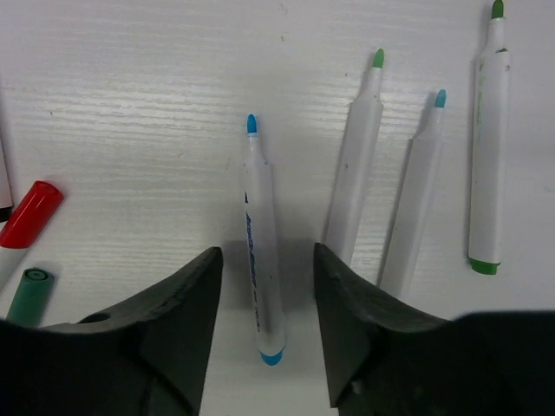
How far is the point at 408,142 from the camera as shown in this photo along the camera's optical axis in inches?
5.74

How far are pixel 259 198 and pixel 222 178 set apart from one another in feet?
0.06

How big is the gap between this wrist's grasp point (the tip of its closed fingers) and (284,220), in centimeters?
1.7

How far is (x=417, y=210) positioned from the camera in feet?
0.49

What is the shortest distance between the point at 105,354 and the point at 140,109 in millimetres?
114

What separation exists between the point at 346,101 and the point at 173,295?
0.10 meters

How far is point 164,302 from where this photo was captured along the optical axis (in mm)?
86

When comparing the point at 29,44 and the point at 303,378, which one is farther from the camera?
the point at 303,378

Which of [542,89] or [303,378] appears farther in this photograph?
[303,378]

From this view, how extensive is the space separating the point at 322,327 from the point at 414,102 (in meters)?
0.10

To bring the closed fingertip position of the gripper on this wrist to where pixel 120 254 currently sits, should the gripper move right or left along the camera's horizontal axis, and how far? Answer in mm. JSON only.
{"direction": "left", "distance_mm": 67}

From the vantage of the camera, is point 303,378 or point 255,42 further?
point 303,378

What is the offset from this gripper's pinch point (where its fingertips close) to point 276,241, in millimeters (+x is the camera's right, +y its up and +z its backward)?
(4, 5, -5)

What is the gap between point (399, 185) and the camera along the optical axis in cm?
15.0

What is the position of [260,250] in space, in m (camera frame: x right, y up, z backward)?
(-0.008, -0.018, -0.149)

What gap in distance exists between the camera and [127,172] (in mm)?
147

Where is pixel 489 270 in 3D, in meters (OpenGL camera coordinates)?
(0.092, -0.026, -0.149)

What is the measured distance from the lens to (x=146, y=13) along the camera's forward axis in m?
0.13

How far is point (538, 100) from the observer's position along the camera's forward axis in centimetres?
14.3

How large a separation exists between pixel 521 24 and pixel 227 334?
0.18 m

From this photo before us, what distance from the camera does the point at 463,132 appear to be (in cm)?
14.5

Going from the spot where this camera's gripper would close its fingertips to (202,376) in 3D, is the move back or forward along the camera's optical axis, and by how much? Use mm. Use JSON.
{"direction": "back", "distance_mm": 37}

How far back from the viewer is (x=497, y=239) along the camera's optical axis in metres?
0.15

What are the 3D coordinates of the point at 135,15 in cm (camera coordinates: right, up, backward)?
(-5.7, 7.7, -13.4)

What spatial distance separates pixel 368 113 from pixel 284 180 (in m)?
0.04
